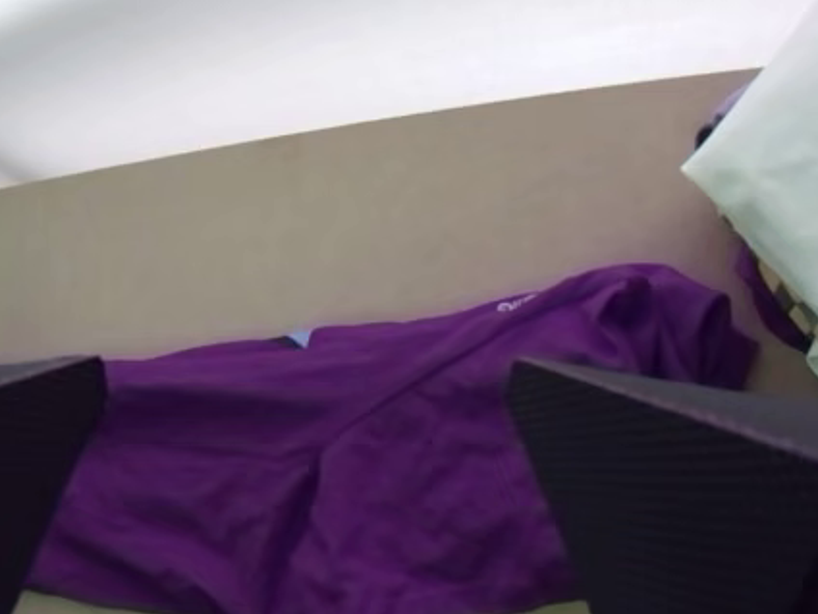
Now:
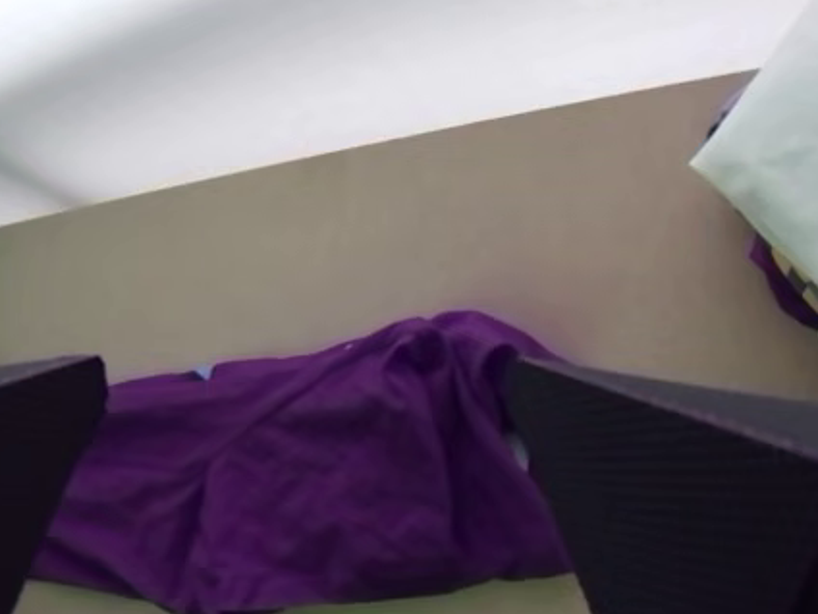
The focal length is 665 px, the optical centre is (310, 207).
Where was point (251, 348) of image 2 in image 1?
[199, 341]
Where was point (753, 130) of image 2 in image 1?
[753, 136]
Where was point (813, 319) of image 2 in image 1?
[800, 341]
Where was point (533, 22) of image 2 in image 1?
[512, 8]
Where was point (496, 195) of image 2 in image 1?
[466, 190]
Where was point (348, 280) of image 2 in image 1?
[303, 273]
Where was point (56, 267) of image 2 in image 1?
[1, 245]
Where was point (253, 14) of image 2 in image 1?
out of view
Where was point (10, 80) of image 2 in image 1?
out of view
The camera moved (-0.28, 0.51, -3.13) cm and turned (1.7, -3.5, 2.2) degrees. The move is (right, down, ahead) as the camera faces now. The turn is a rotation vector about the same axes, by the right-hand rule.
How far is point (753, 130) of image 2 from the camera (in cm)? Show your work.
Same point in image 1: (753, 136)
Lens distortion: too large to triangulate
Depth ≈ 25.5 cm
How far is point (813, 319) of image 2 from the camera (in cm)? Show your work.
Same point in image 1: (800, 341)
Lens distortion: too large to triangulate
Depth ≈ 29.9 cm
